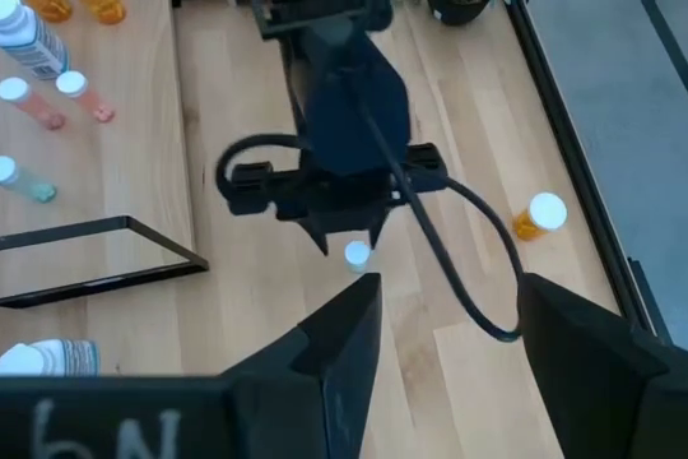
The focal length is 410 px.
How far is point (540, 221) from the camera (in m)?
0.480
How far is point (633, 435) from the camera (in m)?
0.060
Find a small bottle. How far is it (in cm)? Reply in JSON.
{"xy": [71, 82], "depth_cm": 42.0}
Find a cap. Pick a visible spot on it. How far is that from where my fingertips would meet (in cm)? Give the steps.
Where the fingertips would meet: pixel (445, 296), depth ~ 10.9 cm
Cap: pixel (548, 208), depth ~ 48.6 cm
Forward = object depth - fingertip depth = 48.6 - 10.9 = 37.7 cm
Right of the fingertips ~ 15.9 cm
Down from the fingertips ~ -3.9 cm
Distance = sqrt(forward**2 + right**2 + down**2) = sqrt(37.7**2 + 15.9**2 + (-3.9)**2) = 41.1 cm
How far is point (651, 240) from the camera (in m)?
1.574
